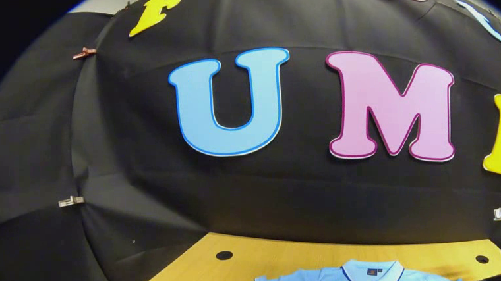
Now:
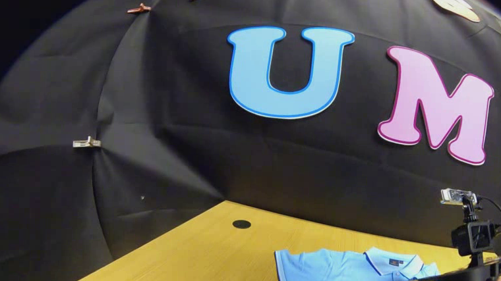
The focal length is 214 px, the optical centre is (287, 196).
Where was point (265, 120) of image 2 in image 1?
[221, 159]
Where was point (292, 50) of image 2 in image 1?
[230, 81]
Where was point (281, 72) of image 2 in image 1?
[225, 107]
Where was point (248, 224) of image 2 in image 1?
[230, 254]
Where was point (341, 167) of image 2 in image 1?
[302, 190]
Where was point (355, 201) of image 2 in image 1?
[325, 218]
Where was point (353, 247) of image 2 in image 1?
[331, 263]
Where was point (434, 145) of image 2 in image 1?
[394, 151]
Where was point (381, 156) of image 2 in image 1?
[340, 174]
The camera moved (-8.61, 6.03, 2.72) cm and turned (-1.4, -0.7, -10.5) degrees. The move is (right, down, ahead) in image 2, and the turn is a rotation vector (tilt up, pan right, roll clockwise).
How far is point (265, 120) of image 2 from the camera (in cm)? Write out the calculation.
In image 1: (221, 159)
Lens distortion: too large to triangulate
Depth by eye ≈ 50.9 cm
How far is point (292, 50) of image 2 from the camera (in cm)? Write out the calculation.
In image 1: (230, 81)
Lens distortion: too large to triangulate
Depth by eye ≈ 41.5 cm
